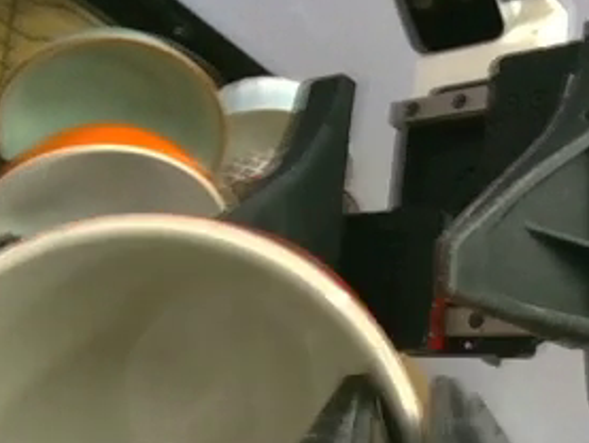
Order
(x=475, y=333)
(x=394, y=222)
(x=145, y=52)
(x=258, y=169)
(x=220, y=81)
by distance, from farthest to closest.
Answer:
(x=220, y=81) > (x=258, y=169) > (x=145, y=52) > (x=394, y=222) > (x=475, y=333)

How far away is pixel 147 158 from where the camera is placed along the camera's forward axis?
0.405 meters

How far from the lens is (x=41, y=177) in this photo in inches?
15.75

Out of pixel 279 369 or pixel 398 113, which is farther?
pixel 398 113

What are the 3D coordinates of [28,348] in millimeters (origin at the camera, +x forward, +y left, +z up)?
(152, 45, -22)

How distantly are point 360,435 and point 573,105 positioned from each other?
147 millimetres

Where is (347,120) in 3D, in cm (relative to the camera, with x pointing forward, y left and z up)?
(30.5, -2.0, 3.6)

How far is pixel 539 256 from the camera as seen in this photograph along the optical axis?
19.4 cm

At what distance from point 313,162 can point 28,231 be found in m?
0.175

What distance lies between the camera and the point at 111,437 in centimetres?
17.1

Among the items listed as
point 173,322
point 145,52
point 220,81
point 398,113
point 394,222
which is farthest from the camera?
point 220,81

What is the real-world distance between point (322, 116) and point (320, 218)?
3.9 centimetres

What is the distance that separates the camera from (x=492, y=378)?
30.57 inches

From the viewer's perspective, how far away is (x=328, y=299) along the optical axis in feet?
0.422

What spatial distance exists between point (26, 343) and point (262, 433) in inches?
2.07

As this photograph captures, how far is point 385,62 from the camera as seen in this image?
73.3cm

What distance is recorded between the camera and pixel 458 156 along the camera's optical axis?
0.961 feet

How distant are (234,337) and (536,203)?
80 mm

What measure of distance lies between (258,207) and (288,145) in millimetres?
45

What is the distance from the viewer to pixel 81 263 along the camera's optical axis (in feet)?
0.464

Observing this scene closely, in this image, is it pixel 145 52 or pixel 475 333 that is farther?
pixel 145 52

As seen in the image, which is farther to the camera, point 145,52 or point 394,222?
point 145,52

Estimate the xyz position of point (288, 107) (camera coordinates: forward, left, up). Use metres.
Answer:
(0.551, 0.002, 0.072)
